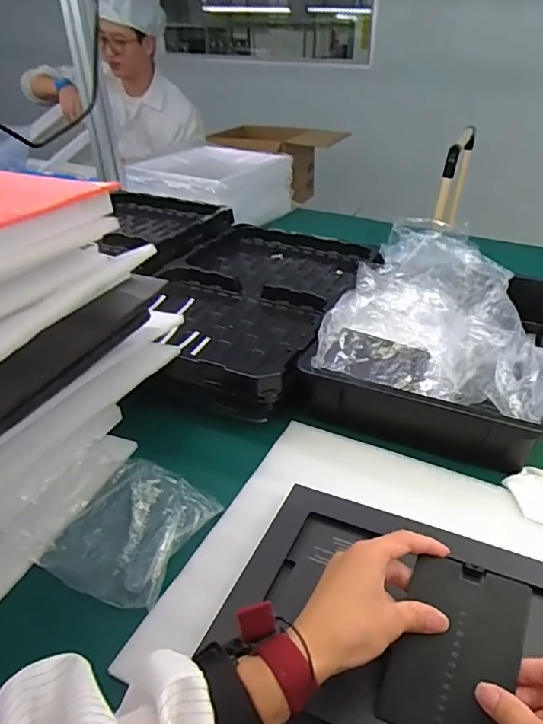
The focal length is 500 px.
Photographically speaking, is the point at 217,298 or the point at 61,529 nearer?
the point at 61,529

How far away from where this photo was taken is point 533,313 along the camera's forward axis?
2.495 ft

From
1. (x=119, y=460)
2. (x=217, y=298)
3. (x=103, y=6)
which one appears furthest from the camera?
(x=103, y=6)

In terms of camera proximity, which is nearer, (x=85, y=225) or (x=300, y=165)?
(x=85, y=225)

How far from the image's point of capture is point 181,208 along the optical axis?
1.09 meters

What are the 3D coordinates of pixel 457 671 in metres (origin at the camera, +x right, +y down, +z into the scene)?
(0.128, 0.214, 0.318)

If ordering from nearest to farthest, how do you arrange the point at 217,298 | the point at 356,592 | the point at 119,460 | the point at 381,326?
the point at 356,592 → the point at 119,460 → the point at 381,326 → the point at 217,298

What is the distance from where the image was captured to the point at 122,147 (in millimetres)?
1595

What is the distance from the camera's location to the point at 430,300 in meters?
0.63

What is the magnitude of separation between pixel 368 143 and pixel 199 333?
1970 millimetres

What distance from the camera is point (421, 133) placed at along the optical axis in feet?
7.33

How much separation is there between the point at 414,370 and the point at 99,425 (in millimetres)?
368

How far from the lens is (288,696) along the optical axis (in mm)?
265

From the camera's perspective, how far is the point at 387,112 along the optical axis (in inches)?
88.65

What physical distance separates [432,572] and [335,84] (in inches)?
92.92

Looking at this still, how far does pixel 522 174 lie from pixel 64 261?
2339 mm

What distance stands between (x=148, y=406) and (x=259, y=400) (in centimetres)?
15.5

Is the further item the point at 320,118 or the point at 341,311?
the point at 320,118

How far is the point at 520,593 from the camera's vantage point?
336mm

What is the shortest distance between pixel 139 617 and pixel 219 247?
2.314ft

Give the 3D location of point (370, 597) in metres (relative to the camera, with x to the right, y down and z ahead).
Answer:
(0.064, 0.153, 0.306)

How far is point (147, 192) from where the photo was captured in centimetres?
113.8

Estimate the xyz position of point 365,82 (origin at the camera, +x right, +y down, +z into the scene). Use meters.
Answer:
(0.415, -1.198, 2.243)
